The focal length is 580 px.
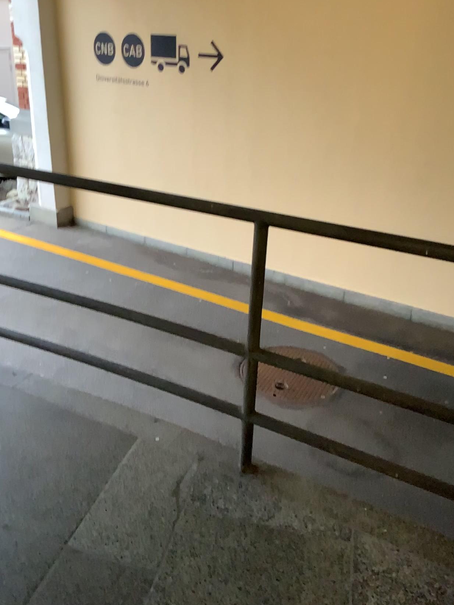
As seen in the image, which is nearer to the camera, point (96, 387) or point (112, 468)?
point (112, 468)

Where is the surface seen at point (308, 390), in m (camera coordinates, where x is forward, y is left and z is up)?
(4.19, -0.58, -0.63)

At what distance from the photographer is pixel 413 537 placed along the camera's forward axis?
1.85 meters

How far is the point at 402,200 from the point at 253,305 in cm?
359

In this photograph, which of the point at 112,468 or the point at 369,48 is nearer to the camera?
the point at 112,468

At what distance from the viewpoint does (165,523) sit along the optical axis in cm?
182

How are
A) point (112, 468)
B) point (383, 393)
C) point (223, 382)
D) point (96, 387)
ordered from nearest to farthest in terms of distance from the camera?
point (383, 393) → point (112, 468) → point (96, 387) → point (223, 382)

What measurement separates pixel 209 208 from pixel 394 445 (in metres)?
2.34

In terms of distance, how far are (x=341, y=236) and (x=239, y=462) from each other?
37.7 inches

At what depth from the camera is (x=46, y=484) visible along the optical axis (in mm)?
1947

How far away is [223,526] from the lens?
1.82m

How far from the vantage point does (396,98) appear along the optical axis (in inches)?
184

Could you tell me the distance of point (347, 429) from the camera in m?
3.73

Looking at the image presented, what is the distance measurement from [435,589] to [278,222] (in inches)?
44.0

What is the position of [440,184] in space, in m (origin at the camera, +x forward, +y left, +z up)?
(4.73, -1.72, 0.95)

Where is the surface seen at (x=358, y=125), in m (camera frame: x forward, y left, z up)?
(4.96, -1.11, 1.50)

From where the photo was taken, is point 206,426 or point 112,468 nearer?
point 112,468

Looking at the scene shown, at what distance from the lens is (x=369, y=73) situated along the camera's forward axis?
4767mm

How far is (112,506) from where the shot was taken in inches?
73.7

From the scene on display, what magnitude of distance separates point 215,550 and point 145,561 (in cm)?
20

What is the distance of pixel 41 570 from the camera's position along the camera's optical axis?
165cm

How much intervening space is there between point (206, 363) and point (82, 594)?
2.90 m

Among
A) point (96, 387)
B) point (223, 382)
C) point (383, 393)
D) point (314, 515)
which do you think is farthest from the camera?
point (223, 382)
